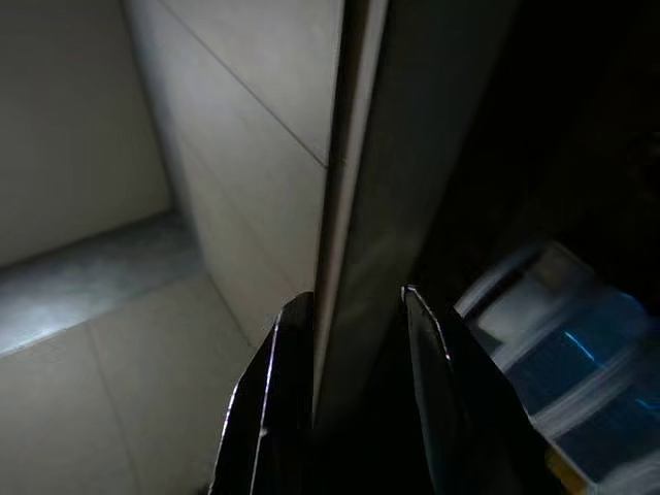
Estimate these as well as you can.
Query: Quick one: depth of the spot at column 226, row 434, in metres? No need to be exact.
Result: ~0.07 m.
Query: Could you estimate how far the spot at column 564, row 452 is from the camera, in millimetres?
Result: ~591 mm.
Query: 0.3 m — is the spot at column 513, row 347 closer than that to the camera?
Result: No.
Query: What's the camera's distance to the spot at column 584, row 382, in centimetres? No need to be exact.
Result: ~58 cm.
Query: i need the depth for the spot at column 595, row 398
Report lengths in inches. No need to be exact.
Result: ~22 in.
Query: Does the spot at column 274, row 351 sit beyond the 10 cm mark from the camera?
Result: No.
